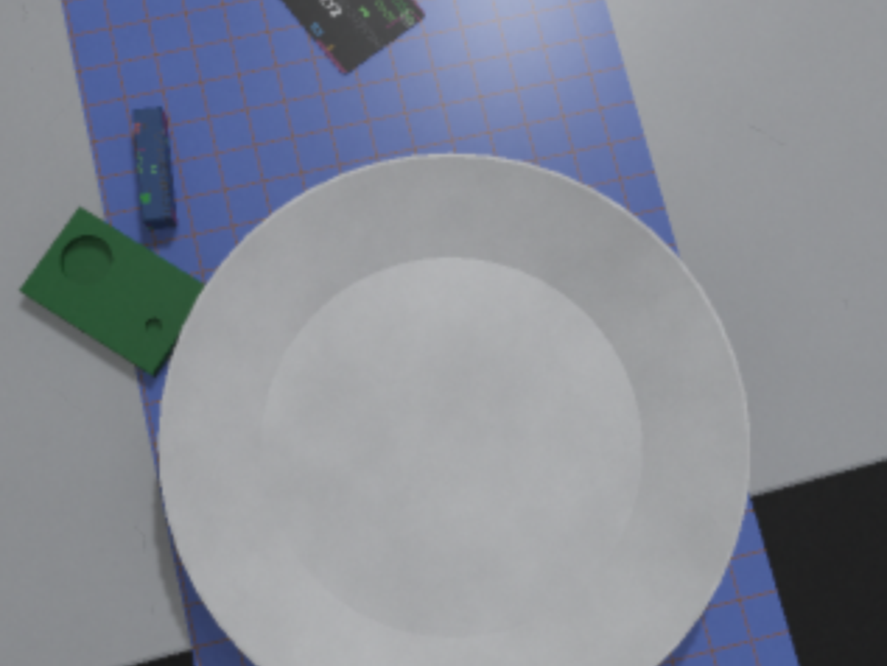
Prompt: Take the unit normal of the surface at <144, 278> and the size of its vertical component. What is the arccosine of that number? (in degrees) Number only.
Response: 0

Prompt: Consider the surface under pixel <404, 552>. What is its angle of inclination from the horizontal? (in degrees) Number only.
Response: 0

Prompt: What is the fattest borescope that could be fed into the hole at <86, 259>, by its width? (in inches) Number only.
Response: 1

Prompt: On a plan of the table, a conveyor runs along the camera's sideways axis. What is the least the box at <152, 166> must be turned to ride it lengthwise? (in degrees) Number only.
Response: 82

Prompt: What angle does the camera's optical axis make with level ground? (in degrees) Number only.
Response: 77

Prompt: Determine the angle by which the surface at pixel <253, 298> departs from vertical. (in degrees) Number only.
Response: 56

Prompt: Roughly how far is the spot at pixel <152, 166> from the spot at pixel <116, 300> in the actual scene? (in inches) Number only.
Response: 3

